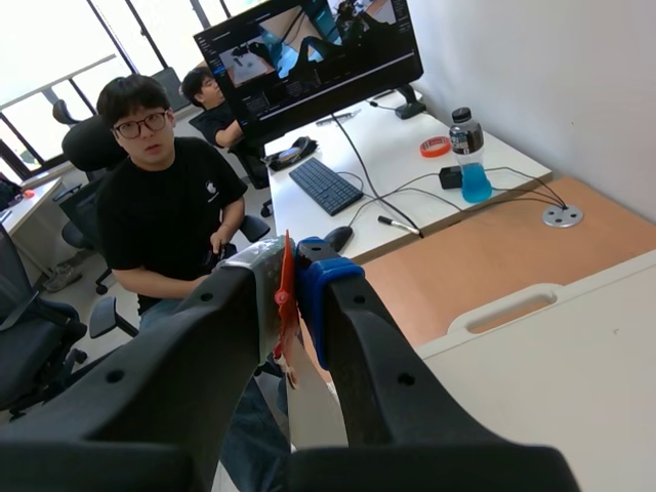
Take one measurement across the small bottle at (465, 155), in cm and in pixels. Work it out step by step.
True span ≈ 5.6 cm
Edge pixels: (456, 157), (481, 153)
Span in pixels = √((481 - 456)² + (157 - 153)²) = 25 px
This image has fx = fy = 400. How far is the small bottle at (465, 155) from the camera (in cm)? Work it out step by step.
Distance = focal length · true span / span in pixels = 400 · 5.6 / 25 = 89.6 cm
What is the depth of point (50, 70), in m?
2.835
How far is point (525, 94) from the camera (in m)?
0.965
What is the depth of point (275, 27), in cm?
114.7
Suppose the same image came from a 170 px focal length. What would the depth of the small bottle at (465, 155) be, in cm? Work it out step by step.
Distance = focal length · true span / span in pixels = 170 · 5.6 / 25 = 38.1 cm
